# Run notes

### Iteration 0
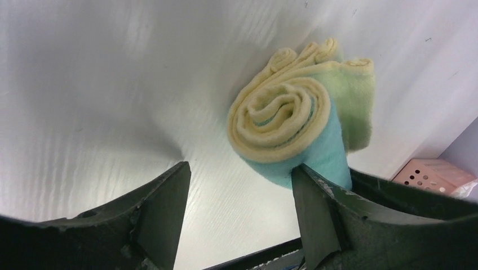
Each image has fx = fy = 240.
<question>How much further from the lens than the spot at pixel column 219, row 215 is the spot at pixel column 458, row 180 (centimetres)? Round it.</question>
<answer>24</answer>
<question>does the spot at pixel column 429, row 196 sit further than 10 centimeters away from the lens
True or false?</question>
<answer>true</answer>

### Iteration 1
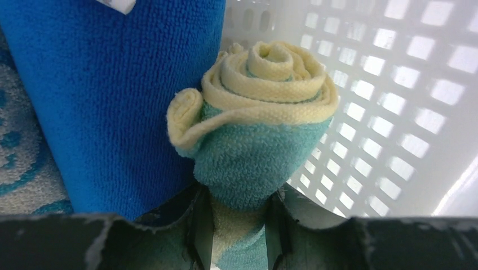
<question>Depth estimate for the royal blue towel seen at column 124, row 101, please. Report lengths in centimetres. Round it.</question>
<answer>9</answer>
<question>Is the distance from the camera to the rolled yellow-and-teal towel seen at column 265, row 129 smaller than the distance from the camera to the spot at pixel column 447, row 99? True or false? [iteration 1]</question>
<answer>true</answer>
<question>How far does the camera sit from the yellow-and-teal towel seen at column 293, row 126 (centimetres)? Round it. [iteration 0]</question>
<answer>12</answer>
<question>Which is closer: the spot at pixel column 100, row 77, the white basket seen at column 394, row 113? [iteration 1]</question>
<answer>spot at pixel column 100, row 77</answer>
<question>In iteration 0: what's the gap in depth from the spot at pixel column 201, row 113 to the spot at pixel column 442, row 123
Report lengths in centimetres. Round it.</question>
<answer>29</answer>
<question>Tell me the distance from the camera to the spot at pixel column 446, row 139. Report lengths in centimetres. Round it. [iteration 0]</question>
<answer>52</answer>
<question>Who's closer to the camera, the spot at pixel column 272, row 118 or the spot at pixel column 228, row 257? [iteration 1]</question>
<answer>spot at pixel column 272, row 118</answer>
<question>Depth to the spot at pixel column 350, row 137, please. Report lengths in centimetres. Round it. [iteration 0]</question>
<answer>17</answer>
